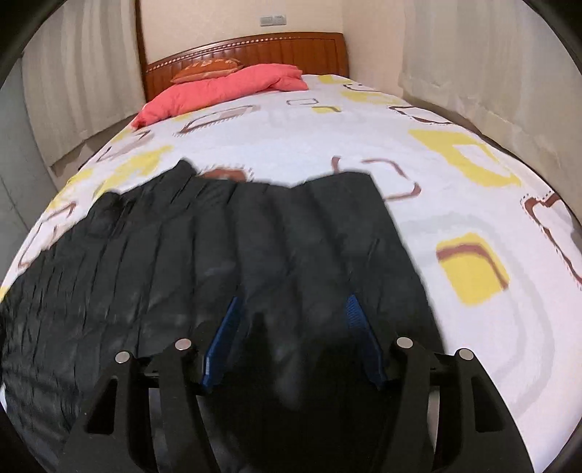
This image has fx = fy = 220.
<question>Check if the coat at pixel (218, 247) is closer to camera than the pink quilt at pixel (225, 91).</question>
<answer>Yes.</answer>
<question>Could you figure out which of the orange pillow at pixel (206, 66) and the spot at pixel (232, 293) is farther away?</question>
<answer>The orange pillow at pixel (206, 66).</answer>
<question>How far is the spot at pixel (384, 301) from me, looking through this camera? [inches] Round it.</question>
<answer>5 inches.</answer>
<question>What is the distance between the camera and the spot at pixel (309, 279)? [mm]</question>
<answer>153 millimeters.</answer>
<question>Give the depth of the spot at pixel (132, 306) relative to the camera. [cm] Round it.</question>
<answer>15 centimeters.</answer>
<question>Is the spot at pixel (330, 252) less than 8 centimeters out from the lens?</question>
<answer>No.</answer>
